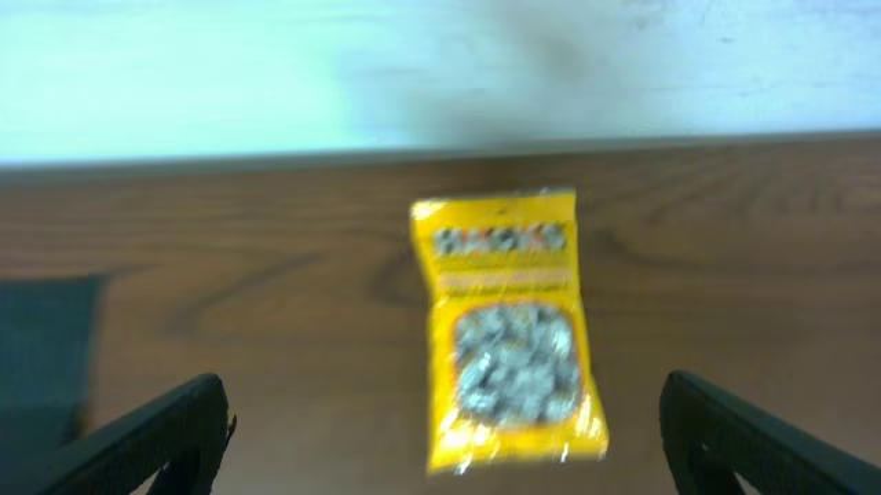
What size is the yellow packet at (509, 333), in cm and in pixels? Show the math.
True size ≈ 16.8 cm
Opposite edges: (500, 197), (518, 459)
Apparent size = sqrt((518 - 500)^2 + (459 - 197)^2) = 263 px
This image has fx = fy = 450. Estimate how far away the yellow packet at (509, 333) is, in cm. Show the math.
Depth = focal length * true size / apparent size = 450 * 16.8 / 263 = 28.7 cm
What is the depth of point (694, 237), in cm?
33.9
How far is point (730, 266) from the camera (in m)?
0.335
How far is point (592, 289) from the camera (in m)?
0.320
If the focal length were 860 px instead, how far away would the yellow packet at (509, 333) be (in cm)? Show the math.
Depth = focal length * true size / apparent size = 860 * 16.8 / 263 = 54.9 cm
